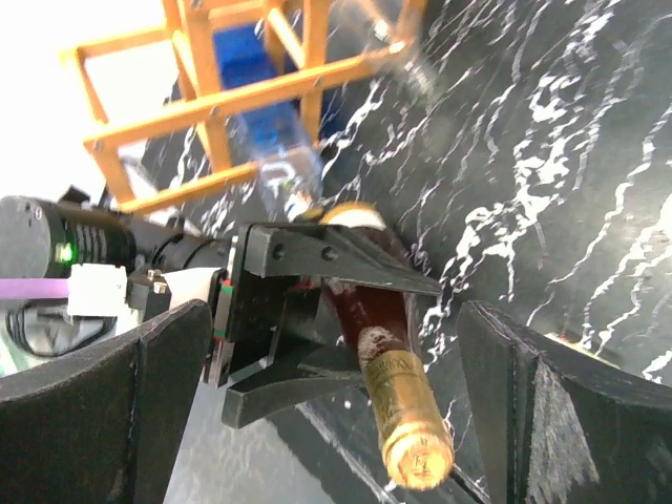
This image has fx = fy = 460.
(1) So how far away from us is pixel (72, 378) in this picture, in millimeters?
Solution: About 83 millimeters.
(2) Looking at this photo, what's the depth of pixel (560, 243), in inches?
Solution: About 15.0 inches.
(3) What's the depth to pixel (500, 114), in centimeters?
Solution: About 42.3 centimeters.
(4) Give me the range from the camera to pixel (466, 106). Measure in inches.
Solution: About 17.5 inches.
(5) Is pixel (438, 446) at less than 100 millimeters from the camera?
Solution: No.
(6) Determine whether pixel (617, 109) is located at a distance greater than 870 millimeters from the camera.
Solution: No.
